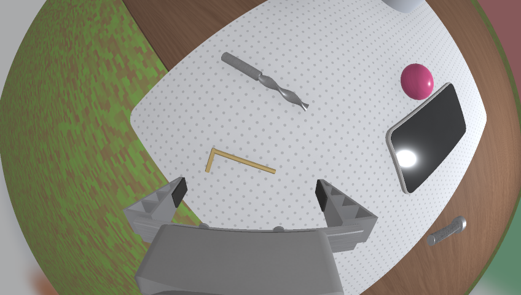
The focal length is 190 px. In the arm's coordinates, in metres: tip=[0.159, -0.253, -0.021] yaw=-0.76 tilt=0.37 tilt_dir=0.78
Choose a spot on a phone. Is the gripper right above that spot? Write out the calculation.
Phone: at (426, 137)
Spot straight below the gripper: (251, 179)
Offset right in the image ~ 0.186 m
Offset up in the image ~ 0.038 m
Image right, in the arm's axes = (cos(yaw), sin(yaw)) = (cos(-0.76), sin(-0.76)) = (0.725, -0.689)
Image up, in the arm's axes = (-sin(yaw), cos(yaw)) = (0.689, 0.725)
Move = offset right * image right + offset up * image up = 0.186 * (0.725, -0.689) + 0.038 * (0.689, 0.725) = (0.161, -0.101) m
New position = tip + move = (0.159, -0.253) + (0.161, -0.101) = (0.320, -0.354) m
Length of the move = sqrt(0.161**2 + (-0.101)**2) = 0.190 m
Lined up (within 0.02 m)? 0.190 >= 0.02, so no
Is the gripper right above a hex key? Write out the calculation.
Hex key: at (236, 159)
Spot straight below the gripper: (251, 179)
Offset right in the image ~ -0.012 m
Offset up in the image ~ 0.017 m
Image right, in the arm's axes = (cos(yaw), sin(yaw)) = (cos(-0.76), sin(-0.76)) = (0.725, -0.689)
Image up, in the arm's axes = (-sin(yaw), cos(yaw)) = (0.689, 0.725)
Move = offset right * image right + offset up * image up = -0.012 * (0.725, -0.689) + 0.017 * (0.689, 0.725) = (0.003, 0.021) m
New position = tip + move = (0.159, -0.253) + (0.003, 0.021) = (0.162, -0.232) m
Length of the move = sqrt(0.003**2 + 0.021**2) = 0.021 m
Lined up (within 0.02 m)? 0.021 >= 0.02, so no
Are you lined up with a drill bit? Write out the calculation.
Drill bit: at (262, 78)
Spot straight below the gripper: (251, 179)
Offset right in the image ~ 0.009 m
Offset up in the image ~ 0.083 m
Image right, in the arm's axes = (cos(yaw), sin(yaw)) = (cos(-0.76), sin(-0.76)) = (0.725, -0.689)
Image up, in the arm's axes = (-sin(yaw), cos(yaw)) = (0.689, 0.725)
Move = offset right * image right + offset up * image up = 0.009 * (0.725, -0.689) + 0.083 * (0.689, 0.725) = (0.064, 0.054) m
New position = tip + move = (0.159, -0.253) + (0.064, 0.054) = (0.223, -0.199) m
Length of the move = sqrt(0.064**2 + 0.054**2) = 0.084 m
Lined up (within 0.02 m)? 0.084 >= 0.02, so no
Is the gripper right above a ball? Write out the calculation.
Ball: at (416, 82)
Spot straight below the gripper: (251, 179)
Offset right in the image ~ 0.152 m
Offset up in the image ~ 0.089 m
Image right, in the arm's axes = (cos(yaw), sin(yaw)) = (cos(-0.76), sin(-0.76)) = (0.725, -0.689)
Image up, in the arm's axes = (-sin(yaw), cos(yaw)) = (0.689, 0.725)
Move = offset right * image right + offset up * image up = 0.152 * (0.725, -0.689) + 0.089 * (0.689, 0.725) = (0.172, -0.040) m
New position = tip + move = (0.159, -0.253) + (0.172, -0.040) = (0.331, -0.293) m
Length of the move = sqrt(0.172**2 + (-0.040)**2) = 0.177 m
Lined up (within 0.02 m)? 0.177 >= 0.02, so no
